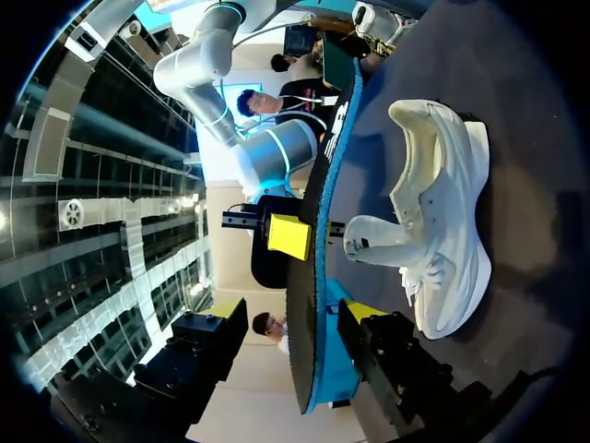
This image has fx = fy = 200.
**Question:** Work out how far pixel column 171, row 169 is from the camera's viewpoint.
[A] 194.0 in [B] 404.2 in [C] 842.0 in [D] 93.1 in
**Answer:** A

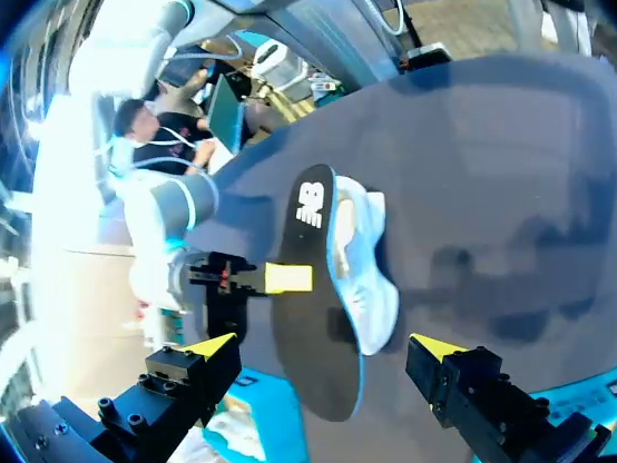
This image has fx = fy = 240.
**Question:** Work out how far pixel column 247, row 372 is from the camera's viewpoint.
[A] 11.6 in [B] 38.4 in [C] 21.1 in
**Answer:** C

